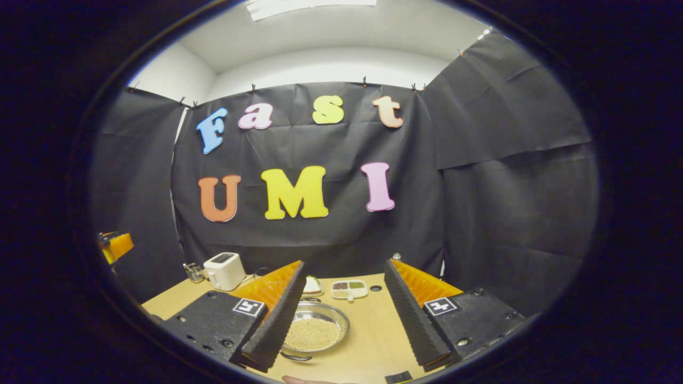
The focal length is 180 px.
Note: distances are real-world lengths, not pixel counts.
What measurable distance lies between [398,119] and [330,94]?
1.692 ft

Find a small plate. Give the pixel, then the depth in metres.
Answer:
(312, 286), 0.659 metres

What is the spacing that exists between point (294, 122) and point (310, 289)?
105.2 cm

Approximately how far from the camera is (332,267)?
0.916 meters

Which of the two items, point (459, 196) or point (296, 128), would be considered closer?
point (459, 196)

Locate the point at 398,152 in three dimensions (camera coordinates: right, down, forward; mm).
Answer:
(336, -299, 977)

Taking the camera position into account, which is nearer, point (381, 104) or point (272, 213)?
point (272, 213)

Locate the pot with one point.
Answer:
[315,332]

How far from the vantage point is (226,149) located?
2.868ft

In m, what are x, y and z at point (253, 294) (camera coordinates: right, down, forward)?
(-0.056, 0.070, 0.081)

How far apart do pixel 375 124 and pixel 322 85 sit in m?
0.547

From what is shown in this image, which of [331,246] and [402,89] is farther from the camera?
[402,89]

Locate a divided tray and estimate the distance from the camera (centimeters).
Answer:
(350,289), 65.8 centimeters

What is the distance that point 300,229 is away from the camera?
917 mm

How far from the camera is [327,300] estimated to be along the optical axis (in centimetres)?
59.4

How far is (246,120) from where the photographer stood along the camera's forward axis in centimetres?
92.4

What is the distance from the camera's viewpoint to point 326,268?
0.912 meters

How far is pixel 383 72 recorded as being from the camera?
1.184m

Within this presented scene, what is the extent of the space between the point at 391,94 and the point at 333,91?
437 millimetres

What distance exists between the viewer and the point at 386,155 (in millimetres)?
983
